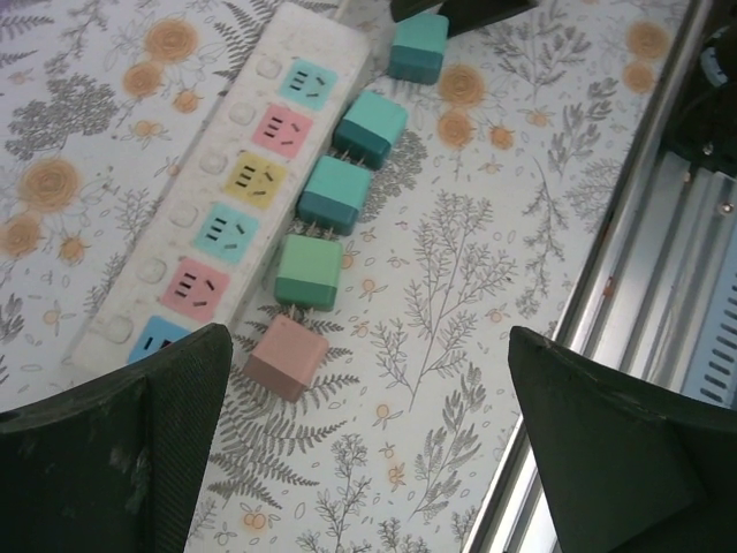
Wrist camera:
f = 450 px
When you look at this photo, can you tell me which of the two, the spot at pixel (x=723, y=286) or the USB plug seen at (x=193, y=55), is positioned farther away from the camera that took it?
no USB plug visible
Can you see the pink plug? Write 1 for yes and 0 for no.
1
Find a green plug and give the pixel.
(x=309, y=272)
